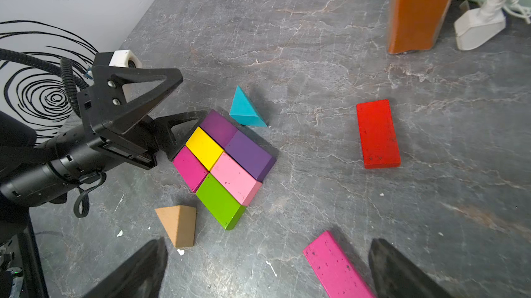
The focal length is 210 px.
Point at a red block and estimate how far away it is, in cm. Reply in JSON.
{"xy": [375, 121], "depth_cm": 20.4}
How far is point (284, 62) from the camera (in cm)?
29.3
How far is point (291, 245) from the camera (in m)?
0.206
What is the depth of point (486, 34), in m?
0.186
